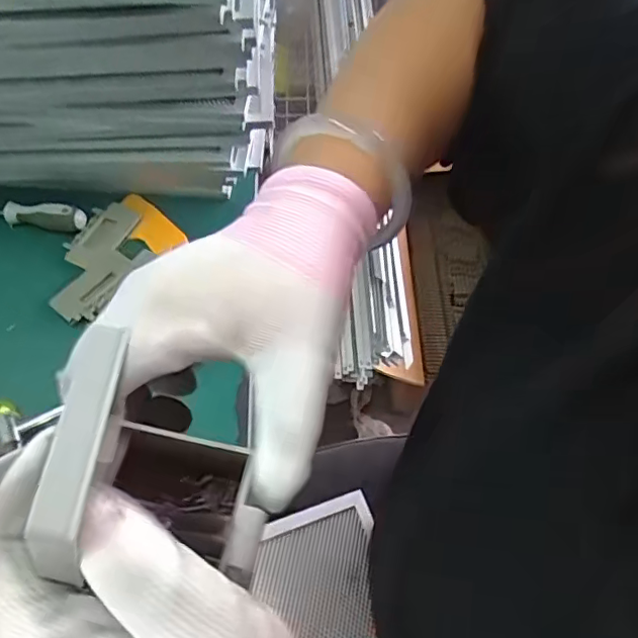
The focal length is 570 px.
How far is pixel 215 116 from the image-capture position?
510 millimetres

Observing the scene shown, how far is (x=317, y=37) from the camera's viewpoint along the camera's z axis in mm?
1210

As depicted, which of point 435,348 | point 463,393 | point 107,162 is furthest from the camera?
point 435,348

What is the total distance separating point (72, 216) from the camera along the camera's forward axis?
60.1cm

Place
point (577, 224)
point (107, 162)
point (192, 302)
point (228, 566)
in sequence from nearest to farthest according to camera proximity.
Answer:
point (228, 566)
point (192, 302)
point (577, 224)
point (107, 162)

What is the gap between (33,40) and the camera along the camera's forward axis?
42.7 cm

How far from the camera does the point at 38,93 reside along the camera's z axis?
47.8cm

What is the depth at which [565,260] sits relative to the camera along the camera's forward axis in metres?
0.297

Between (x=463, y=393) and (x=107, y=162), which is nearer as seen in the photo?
(x=463, y=393)

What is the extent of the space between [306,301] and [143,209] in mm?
458

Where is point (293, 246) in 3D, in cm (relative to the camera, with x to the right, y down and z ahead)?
(-1.0, -2.9, 22.9)

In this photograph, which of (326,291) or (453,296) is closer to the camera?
(326,291)

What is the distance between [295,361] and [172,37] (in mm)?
323

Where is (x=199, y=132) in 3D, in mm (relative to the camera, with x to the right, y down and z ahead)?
(-109, -168, 523)

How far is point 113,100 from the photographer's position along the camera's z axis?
48.8cm

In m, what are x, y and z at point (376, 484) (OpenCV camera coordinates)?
(0.066, 0.190, 0.637)

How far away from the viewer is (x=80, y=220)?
608mm

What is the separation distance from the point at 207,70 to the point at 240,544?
1.290 ft

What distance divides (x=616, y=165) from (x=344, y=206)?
122 mm

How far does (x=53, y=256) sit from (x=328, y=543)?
40.2cm

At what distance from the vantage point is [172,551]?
0.479ft

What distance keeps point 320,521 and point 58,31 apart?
426mm

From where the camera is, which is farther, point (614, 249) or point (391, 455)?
point (391, 455)
